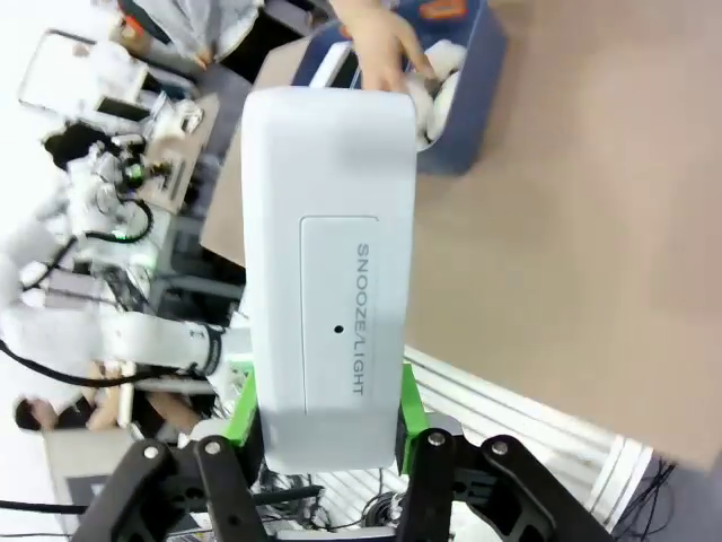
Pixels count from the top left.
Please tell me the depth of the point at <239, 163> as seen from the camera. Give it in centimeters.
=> 101.7 centimeters.
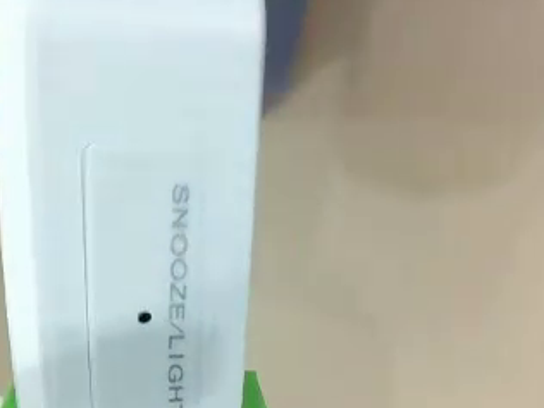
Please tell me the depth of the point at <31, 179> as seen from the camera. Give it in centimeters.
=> 9.4 centimeters.
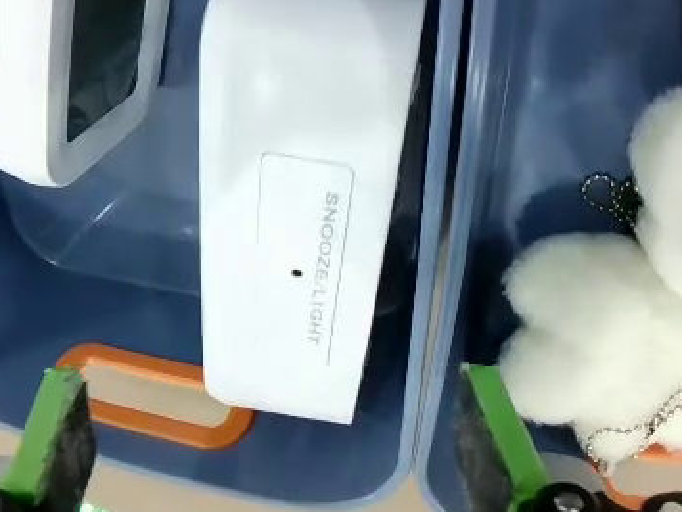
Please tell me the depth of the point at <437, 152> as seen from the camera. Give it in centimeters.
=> 13.0 centimeters.
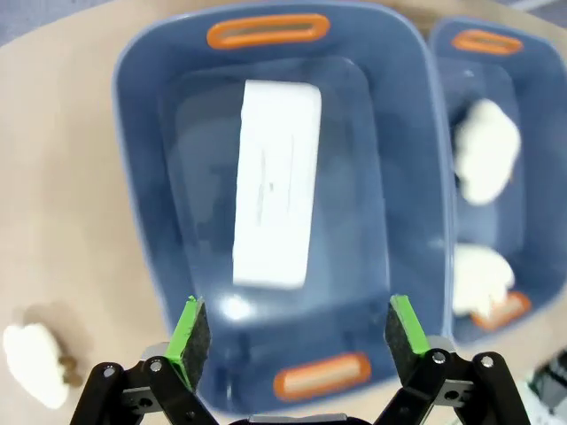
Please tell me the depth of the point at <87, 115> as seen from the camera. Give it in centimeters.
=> 24.1 centimeters.
